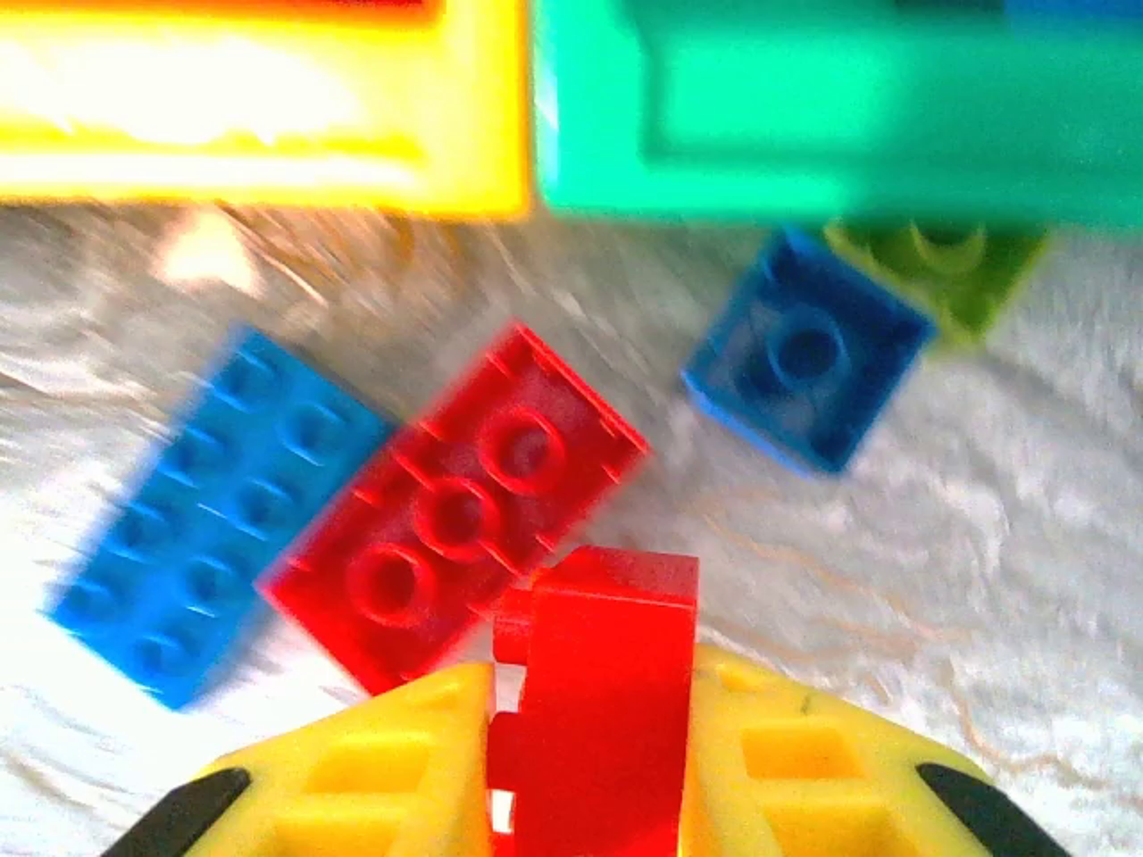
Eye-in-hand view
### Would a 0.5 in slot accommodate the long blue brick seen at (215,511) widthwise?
No

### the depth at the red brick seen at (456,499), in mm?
~122 mm

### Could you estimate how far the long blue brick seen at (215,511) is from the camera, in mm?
~122 mm

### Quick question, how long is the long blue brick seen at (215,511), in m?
~0.063 m

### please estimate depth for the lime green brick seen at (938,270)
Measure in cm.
~11.9 cm

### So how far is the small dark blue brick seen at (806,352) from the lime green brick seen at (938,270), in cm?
~2.6 cm

